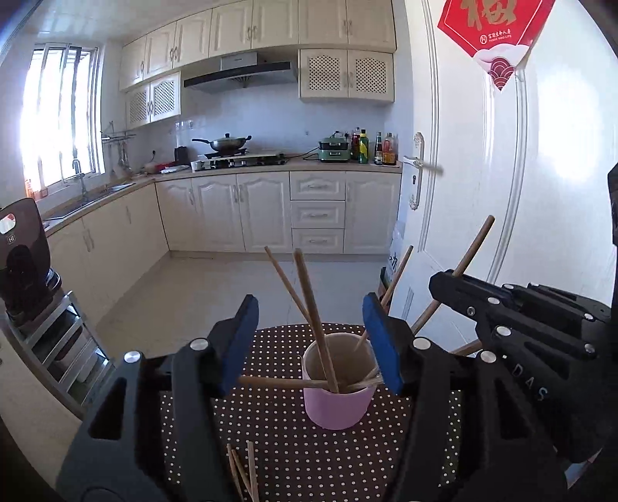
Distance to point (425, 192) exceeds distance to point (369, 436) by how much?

~0.44 m.

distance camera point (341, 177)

~1.61 m.

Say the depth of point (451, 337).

~0.50 m.

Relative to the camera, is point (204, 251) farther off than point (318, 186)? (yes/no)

Yes.

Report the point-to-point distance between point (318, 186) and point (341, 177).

~0.18 m.

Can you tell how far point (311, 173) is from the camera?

~1.61 m.

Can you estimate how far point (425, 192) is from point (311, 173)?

~1.08 m.

